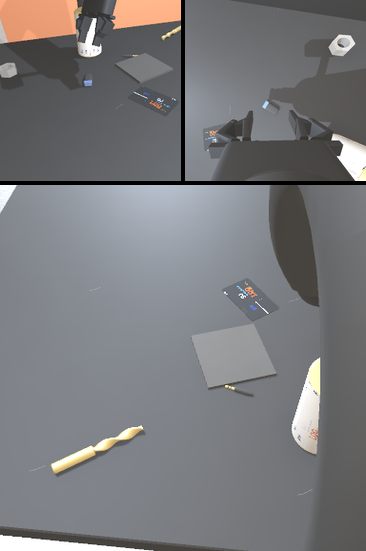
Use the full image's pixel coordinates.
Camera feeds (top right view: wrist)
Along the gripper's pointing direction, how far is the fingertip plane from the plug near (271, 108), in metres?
0.070 m
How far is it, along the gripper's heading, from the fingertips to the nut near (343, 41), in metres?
0.119 m
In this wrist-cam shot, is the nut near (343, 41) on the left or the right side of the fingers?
right
